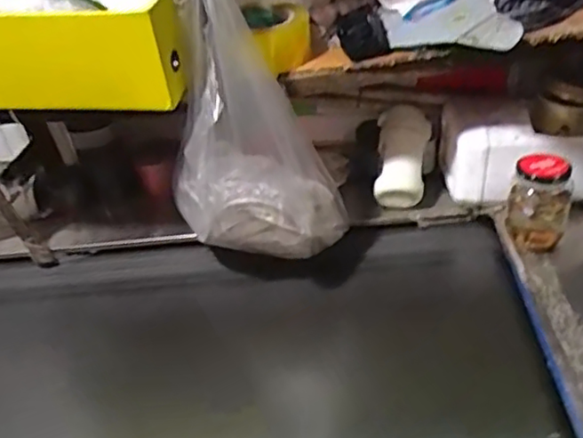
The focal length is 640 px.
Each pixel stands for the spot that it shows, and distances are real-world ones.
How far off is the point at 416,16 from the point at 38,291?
2.202 ft

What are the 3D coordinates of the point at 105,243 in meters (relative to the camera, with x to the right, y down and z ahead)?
(-0.290, 0.041, 1.030)

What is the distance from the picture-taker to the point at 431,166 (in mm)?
1082

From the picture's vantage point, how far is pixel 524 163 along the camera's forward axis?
84.9 cm

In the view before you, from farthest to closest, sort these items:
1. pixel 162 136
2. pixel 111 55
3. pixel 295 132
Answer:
1. pixel 162 136
2. pixel 295 132
3. pixel 111 55

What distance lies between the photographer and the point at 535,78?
3.466ft

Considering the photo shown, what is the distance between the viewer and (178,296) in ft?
3.054

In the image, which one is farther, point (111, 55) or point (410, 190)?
point (410, 190)

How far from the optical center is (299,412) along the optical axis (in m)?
0.866

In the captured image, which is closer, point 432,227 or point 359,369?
point 359,369

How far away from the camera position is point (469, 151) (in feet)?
3.086

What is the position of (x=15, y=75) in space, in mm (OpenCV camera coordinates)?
(-312, -161, 773)

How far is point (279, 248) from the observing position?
857 mm

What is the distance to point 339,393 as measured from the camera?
34.21 inches

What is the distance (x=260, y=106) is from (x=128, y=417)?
1.472ft

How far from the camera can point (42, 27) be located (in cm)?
73.1

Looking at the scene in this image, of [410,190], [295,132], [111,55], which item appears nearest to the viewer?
[111,55]

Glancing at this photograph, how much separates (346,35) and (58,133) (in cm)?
48.1

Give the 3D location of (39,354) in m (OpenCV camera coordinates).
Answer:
(-0.345, 0.189, 0.898)

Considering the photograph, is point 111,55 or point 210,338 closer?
point 111,55

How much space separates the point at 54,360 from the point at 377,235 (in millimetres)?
496

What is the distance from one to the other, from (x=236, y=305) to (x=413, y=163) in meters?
0.339

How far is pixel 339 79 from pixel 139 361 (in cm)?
46.7
